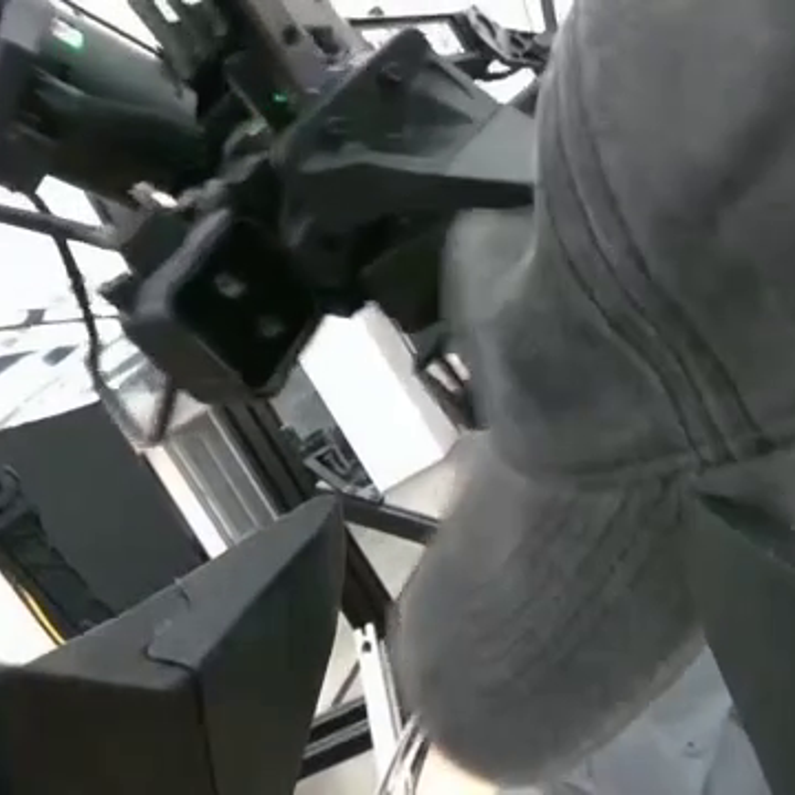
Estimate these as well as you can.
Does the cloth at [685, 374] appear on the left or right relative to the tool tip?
right
